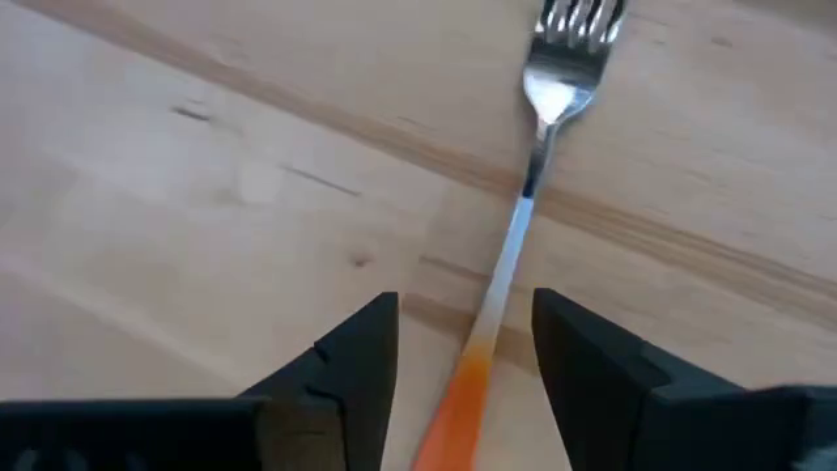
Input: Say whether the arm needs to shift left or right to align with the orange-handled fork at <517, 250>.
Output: right
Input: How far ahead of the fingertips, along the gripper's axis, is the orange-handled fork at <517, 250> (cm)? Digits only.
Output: 2
